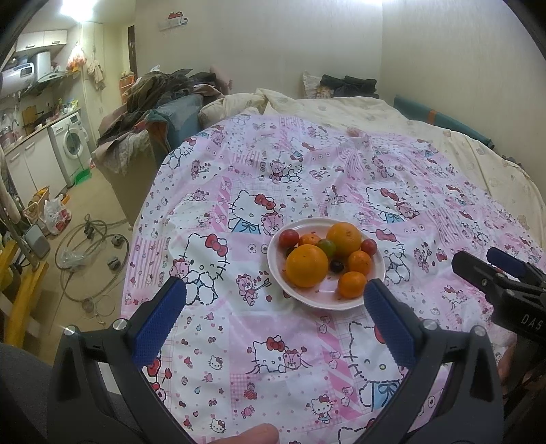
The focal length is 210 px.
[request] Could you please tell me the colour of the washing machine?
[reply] White
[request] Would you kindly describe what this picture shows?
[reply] A gripper's dark fingers reach over a bowl of mixed fruit on a pink and white patterned cloth, with a kitchen area and a washing machine in the background.
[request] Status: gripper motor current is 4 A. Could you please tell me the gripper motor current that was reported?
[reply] The reported gripper motor current is 4 A.
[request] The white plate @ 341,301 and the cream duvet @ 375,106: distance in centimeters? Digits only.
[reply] 135.4
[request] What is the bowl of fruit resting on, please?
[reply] A patterned cartoon-cat cloth
